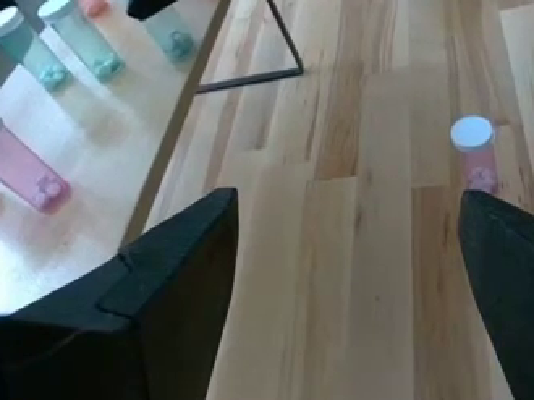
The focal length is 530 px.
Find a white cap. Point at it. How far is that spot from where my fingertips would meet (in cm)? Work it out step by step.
Where the fingertips would meet: pixel (359, 215), depth ≈ 11.0 cm
White cap: pixel (474, 128), depth ≈ 34.2 cm
Ahead = object depth - fingertip depth = 34.2 - 11.0 = 23.2 cm
Right of the fingertips ≈ 9.7 cm
Down from the fingertips ≈ -1.6 cm
Distance = √(ahead² + right² + down²) = √(23.2² + 9.7² + (-1.6)²) = 25.2 cm
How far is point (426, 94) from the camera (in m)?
0.467
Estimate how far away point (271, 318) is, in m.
0.377
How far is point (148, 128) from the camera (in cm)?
32.5
